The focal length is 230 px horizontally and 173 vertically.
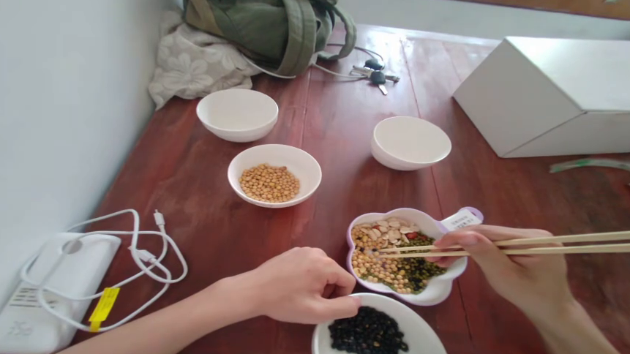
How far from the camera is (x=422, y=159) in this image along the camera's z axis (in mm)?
352

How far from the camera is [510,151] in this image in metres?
0.425

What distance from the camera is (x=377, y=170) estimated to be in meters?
0.389

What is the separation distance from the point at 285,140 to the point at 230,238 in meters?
0.232

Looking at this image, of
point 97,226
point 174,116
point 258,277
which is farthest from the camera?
point 174,116

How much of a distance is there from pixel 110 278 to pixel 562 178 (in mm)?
723

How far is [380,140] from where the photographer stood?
0.355m

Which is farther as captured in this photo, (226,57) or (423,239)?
(226,57)

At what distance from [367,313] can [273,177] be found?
251 mm

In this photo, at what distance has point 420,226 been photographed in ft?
1.031

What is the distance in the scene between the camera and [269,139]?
400 millimetres

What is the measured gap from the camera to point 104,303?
0.660 ft

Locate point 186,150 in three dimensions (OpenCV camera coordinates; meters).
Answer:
(-0.204, -0.056, 0.365)

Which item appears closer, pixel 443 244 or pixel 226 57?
pixel 443 244

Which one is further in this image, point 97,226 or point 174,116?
point 174,116

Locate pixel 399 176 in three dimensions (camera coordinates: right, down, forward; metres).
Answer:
(0.136, 0.001, 0.388)

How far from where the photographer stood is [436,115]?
502 millimetres

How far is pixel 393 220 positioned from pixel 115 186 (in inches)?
15.69

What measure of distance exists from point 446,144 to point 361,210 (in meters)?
0.181

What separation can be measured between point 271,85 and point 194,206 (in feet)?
1.151

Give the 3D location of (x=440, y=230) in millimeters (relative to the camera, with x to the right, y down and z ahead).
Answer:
(159, 90, 296)

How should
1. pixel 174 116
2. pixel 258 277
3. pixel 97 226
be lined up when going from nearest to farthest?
pixel 258 277, pixel 97 226, pixel 174 116

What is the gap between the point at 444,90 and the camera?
56.1 cm
